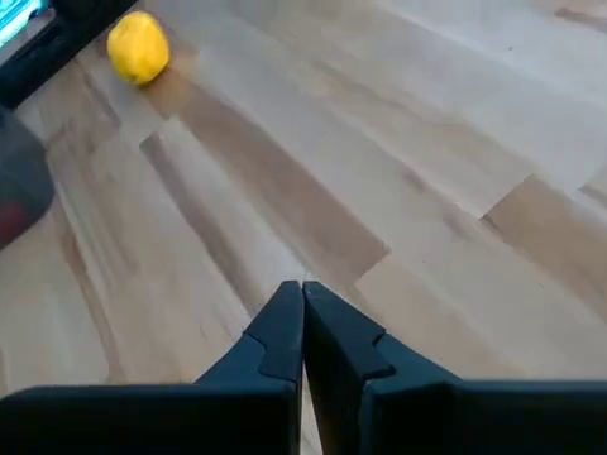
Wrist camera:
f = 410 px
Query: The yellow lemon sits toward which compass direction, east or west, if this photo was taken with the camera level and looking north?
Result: West.
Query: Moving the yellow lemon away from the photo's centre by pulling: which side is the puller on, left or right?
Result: Left.
